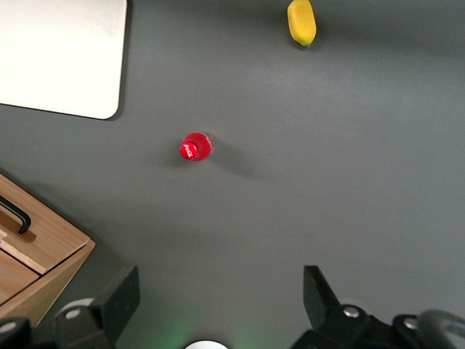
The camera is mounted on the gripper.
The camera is 62.0 cm above the table.
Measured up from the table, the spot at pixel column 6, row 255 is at 17.4 cm.
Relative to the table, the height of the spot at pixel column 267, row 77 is 0.0 cm.
